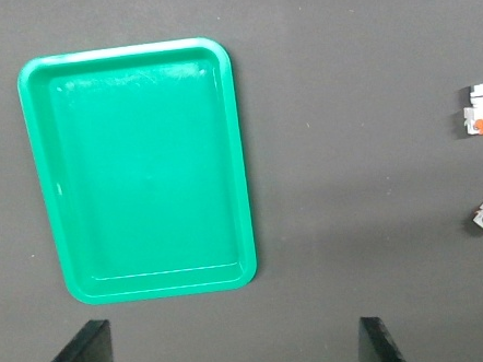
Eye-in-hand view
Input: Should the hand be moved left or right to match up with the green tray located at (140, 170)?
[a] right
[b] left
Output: [b]
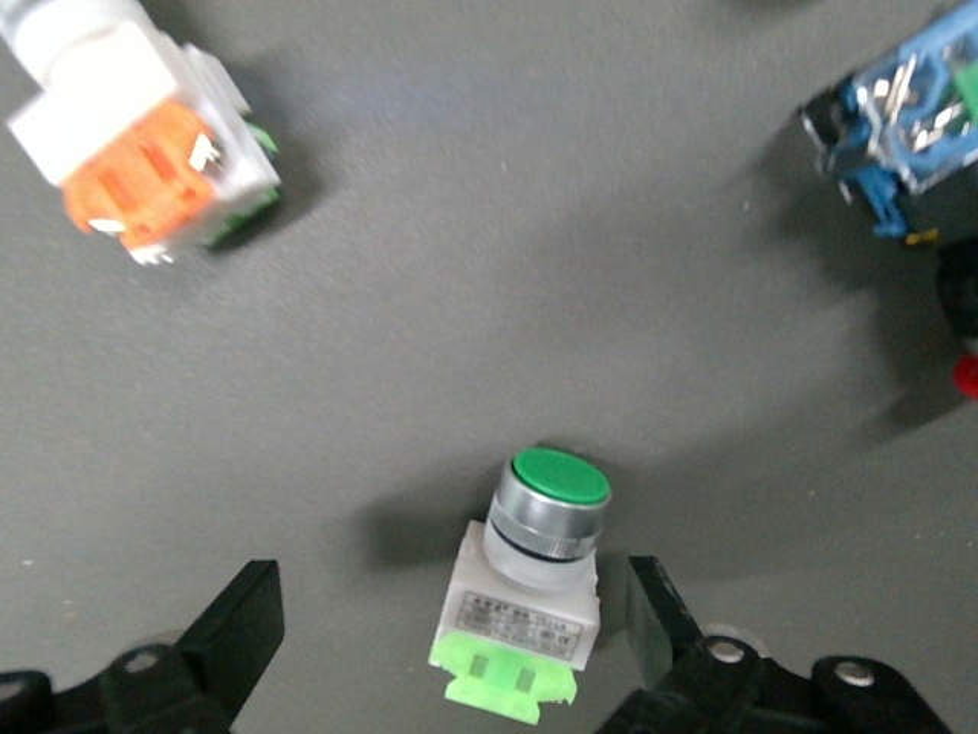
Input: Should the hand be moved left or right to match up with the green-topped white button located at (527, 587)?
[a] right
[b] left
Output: [a]
